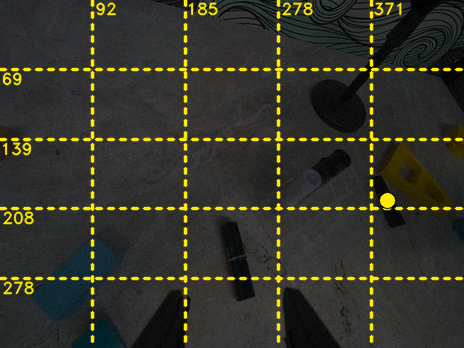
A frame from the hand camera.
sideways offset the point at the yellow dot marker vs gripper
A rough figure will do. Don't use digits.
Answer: Twenty-three centimetres to the right.
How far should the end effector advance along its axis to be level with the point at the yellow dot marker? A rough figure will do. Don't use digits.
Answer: Twenty-two centimetres.
